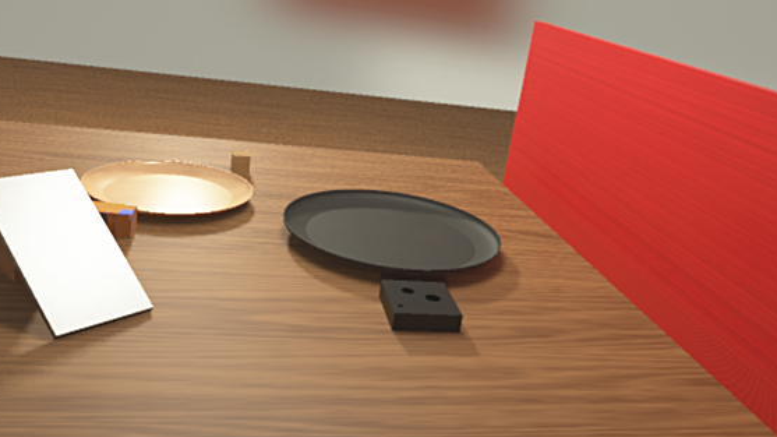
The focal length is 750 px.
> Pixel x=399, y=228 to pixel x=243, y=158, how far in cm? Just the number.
28.7
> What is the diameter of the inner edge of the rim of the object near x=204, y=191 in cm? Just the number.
21.2
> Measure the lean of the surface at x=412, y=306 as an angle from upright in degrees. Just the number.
89
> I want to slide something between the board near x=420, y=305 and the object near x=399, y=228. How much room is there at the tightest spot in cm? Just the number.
2.6
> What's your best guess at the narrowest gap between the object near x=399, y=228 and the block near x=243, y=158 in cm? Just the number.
15.3
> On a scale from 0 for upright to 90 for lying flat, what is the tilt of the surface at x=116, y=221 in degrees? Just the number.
1
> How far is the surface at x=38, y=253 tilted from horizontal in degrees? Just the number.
32
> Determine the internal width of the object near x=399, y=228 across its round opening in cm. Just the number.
27.6
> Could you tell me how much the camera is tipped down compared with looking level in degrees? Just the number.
19
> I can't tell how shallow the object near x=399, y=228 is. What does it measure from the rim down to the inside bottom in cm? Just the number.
1.7
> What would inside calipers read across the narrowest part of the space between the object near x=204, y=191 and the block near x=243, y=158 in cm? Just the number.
3.8
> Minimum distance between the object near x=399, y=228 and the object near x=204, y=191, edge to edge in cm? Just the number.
5.5
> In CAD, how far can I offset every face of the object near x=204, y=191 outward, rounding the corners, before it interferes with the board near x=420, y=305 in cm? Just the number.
25.5
